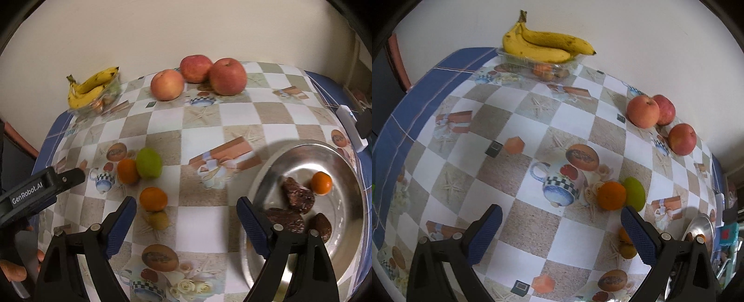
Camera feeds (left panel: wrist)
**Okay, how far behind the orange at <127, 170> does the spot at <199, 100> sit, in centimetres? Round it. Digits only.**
7

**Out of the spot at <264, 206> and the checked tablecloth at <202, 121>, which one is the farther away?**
checked tablecloth at <202, 121>

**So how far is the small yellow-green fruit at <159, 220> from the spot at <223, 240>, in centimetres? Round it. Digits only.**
8

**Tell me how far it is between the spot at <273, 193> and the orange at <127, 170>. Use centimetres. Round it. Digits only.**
21

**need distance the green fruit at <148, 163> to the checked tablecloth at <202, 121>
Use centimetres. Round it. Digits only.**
11

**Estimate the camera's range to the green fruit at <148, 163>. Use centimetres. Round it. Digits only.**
19

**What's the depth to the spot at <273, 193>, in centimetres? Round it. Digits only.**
16

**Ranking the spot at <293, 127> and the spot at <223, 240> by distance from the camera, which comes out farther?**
spot at <293, 127>

